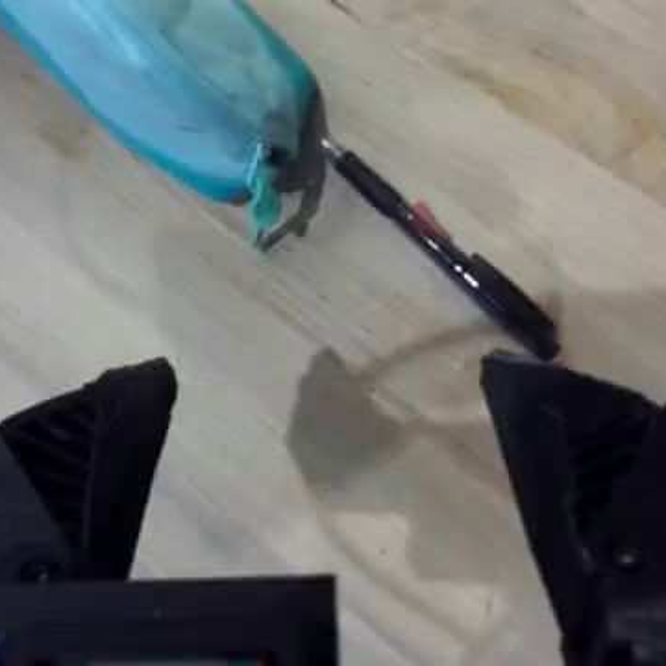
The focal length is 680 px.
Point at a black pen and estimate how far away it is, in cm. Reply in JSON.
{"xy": [474, 274], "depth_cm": 29.3}
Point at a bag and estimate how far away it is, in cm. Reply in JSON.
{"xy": [178, 67], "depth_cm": 25.4}
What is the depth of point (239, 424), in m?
0.33
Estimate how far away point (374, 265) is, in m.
0.31
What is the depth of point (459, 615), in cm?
30.3
